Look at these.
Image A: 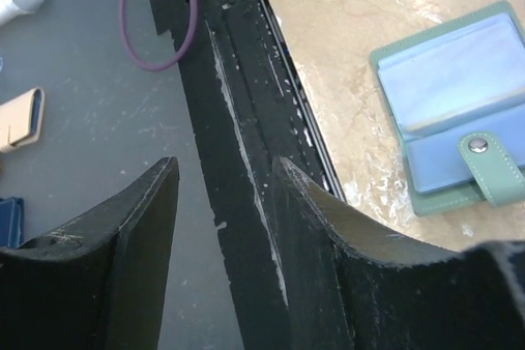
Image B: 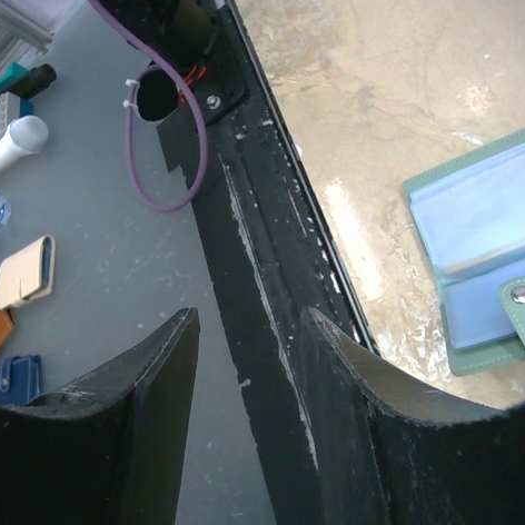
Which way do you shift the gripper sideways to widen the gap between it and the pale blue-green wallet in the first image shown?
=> left
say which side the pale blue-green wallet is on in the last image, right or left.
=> right
